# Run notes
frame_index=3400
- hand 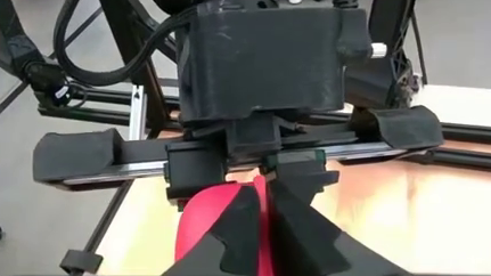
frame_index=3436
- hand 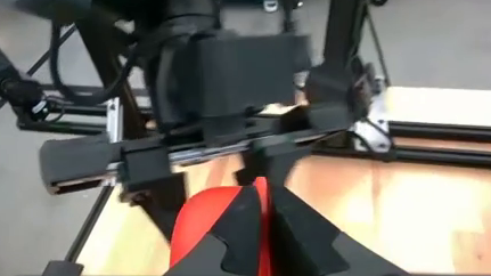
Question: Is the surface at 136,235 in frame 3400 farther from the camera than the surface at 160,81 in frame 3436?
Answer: Yep.

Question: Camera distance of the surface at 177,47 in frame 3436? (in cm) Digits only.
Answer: 19.9

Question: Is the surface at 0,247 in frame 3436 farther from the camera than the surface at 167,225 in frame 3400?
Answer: Yep.

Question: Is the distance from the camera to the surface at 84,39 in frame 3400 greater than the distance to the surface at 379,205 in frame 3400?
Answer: Yep.

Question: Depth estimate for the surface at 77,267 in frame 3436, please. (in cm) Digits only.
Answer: 52.1

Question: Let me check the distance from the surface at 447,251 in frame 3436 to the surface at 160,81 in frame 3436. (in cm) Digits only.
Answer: 46.4

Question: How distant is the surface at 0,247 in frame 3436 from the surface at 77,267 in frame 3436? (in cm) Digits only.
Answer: 133.5

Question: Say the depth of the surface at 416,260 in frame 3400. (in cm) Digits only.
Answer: 47.2

